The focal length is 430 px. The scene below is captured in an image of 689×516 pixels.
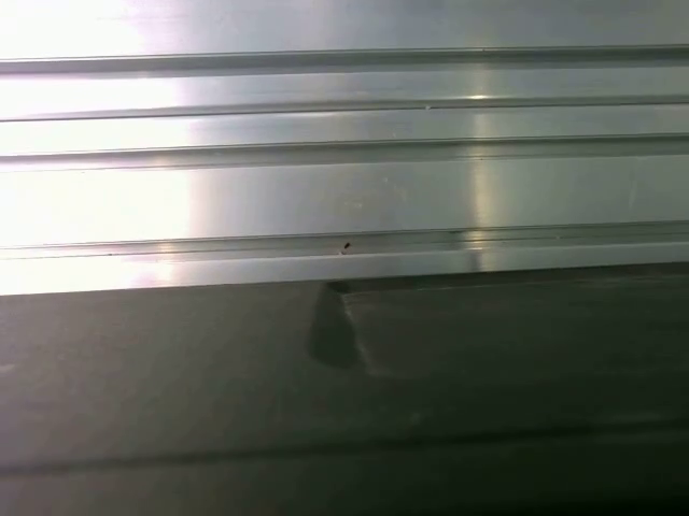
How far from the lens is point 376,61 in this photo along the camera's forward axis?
0.186m

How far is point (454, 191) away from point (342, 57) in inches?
3.17

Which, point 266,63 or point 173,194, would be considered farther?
point 173,194

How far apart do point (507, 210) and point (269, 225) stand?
0.386 feet

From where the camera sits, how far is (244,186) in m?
0.201

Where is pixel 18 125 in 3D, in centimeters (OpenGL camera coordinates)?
(-14.9, 6.4, -19.3)

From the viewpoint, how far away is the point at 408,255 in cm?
21.7

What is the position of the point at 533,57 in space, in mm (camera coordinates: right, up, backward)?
(85, 92, -189)

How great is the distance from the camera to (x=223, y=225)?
8.03 inches

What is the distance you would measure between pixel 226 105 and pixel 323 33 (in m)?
0.053

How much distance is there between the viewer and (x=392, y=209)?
21.0 centimetres

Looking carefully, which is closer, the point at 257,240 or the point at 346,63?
the point at 346,63

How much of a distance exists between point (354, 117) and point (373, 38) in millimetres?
34

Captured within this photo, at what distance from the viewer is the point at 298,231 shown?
20.8cm

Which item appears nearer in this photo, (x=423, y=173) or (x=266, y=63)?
(x=266, y=63)

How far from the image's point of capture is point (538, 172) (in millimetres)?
207

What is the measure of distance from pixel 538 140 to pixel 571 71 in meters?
0.032

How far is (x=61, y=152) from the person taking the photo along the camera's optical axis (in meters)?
0.197

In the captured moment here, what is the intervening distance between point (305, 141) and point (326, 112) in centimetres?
1.6

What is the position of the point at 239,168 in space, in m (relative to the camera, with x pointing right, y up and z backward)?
(-0.048, 0.045, -0.199)

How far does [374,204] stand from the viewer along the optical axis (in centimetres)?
20.9
